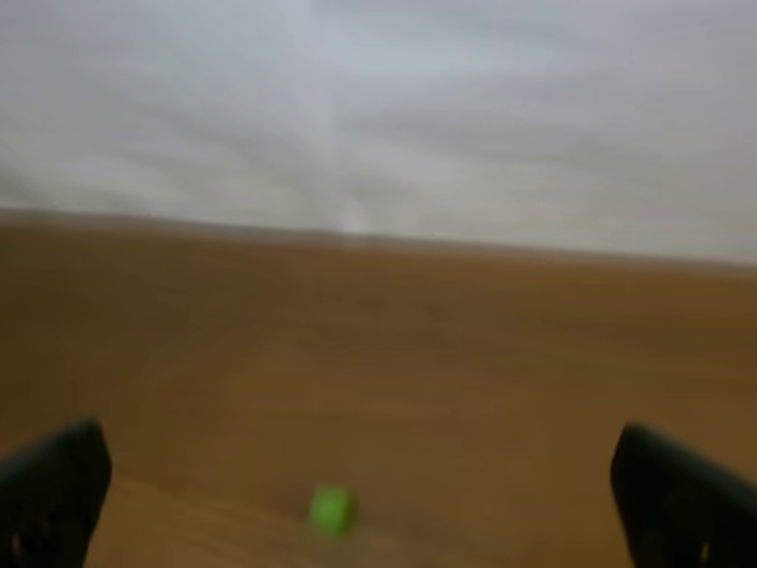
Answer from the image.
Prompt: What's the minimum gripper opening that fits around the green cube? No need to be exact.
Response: 0.03 metres

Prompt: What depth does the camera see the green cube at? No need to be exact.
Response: 0.45 metres

